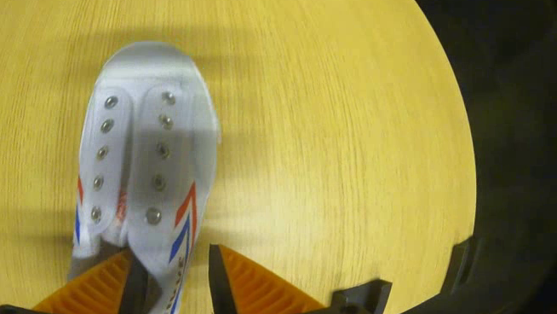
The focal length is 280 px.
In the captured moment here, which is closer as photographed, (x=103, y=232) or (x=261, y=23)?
(x=103, y=232)

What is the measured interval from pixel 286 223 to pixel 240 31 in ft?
0.650

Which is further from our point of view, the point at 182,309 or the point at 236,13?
the point at 236,13

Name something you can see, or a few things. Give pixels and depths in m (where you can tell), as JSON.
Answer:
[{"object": "wooden table", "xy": [329, 148], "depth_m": 0.243}, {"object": "white shoe", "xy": [150, 139]}]

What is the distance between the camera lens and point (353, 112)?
25.8cm

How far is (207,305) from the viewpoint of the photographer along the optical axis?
0.626ft

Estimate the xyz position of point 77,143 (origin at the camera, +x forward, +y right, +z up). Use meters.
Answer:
(0.177, -0.155, 0.010)

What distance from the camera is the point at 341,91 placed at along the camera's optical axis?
0.849 ft

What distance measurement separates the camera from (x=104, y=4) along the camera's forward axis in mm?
200

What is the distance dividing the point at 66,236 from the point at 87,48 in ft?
0.632

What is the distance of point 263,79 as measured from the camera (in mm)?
236

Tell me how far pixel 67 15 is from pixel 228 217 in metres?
0.272

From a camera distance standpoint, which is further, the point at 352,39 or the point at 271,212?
the point at 352,39

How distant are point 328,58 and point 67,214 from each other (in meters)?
0.285

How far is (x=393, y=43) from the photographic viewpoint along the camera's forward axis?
11.78 inches

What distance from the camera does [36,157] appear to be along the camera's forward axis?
0.535 ft

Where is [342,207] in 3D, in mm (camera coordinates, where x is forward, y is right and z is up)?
(238, 58, -50)

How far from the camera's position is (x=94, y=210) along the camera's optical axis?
0.394ft
